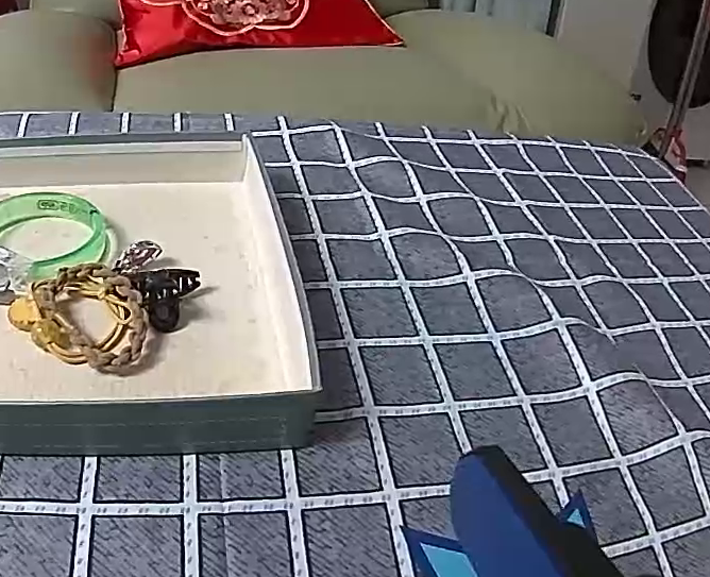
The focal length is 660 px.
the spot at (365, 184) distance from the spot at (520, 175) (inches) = 5.1
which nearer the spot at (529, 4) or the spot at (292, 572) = spot at (292, 572)
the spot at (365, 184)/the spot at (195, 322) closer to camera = spot at (195, 322)
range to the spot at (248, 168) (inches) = 15.4
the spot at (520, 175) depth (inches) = 18.9
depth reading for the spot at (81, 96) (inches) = 26.2
